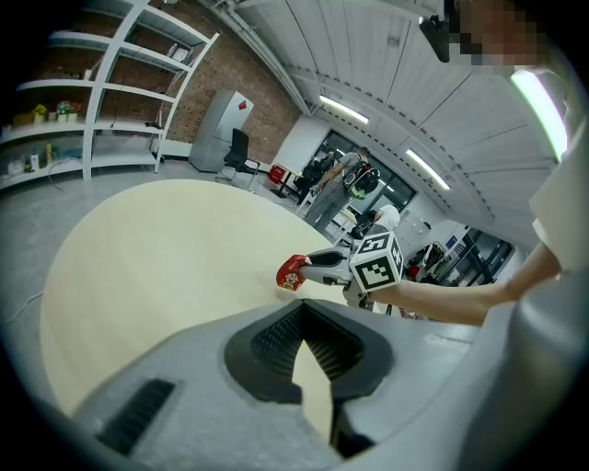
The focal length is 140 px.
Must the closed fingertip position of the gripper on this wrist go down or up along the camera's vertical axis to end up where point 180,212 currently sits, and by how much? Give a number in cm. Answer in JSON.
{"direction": "up", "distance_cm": 11.0}

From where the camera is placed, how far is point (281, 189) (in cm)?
354.9

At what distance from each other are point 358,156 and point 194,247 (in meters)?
1.883

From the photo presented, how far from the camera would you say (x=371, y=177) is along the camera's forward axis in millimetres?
1462

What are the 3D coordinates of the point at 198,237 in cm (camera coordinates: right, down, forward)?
(-25.6, 1.5, 30.9)

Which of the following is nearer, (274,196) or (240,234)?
(240,234)

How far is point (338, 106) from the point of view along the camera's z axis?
2.259m

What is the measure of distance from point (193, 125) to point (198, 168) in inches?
32.76

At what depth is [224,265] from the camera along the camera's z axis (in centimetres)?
29.9

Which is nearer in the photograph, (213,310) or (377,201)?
(213,310)

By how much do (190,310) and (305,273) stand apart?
0.225 metres

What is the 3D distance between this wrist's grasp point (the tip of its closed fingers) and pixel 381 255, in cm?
14.0

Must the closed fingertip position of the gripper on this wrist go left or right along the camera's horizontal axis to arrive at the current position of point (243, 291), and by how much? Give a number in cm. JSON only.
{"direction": "left", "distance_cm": 12.9}

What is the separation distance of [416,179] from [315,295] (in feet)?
16.018

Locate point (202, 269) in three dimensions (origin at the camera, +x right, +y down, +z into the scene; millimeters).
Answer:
(-205, 81, 254)

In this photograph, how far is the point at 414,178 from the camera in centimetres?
332.6

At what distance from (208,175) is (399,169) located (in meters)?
4.973

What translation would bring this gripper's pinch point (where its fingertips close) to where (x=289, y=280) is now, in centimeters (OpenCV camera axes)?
(-3.1, 6.6, 21.9)

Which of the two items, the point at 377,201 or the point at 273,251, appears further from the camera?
the point at 377,201

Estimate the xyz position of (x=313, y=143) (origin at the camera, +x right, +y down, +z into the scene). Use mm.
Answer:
(491, -2987, 4180)

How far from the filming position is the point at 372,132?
3.163m

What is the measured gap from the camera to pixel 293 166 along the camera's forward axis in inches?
180.69

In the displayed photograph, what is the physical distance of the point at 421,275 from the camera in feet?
11.859

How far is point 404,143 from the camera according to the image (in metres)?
2.506

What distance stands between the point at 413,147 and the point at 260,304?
13.125ft

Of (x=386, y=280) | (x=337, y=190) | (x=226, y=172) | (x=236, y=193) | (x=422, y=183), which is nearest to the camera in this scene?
(x=386, y=280)

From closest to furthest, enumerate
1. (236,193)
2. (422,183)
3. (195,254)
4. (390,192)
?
(195,254) → (236,193) → (422,183) → (390,192)
